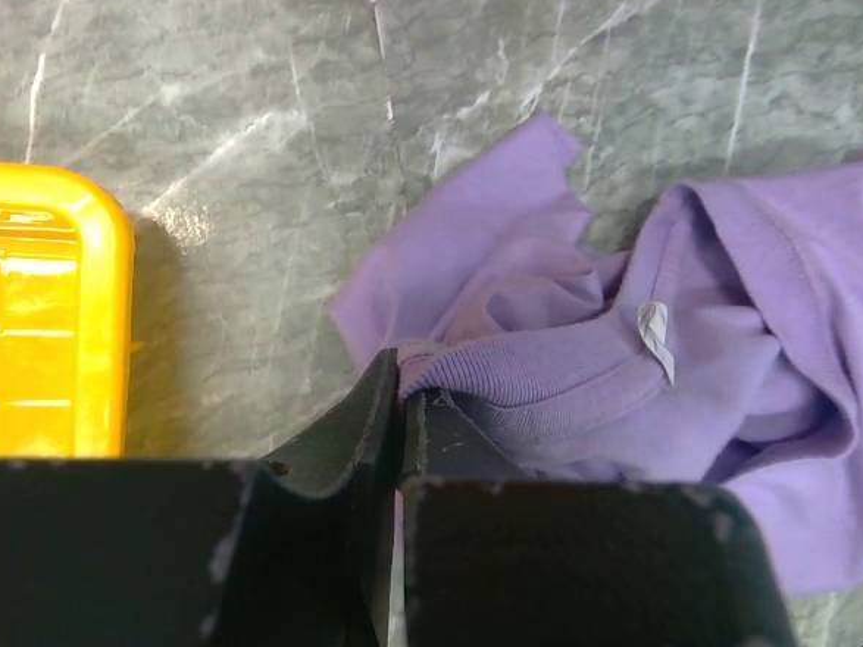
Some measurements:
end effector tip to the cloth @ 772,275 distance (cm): 16.9
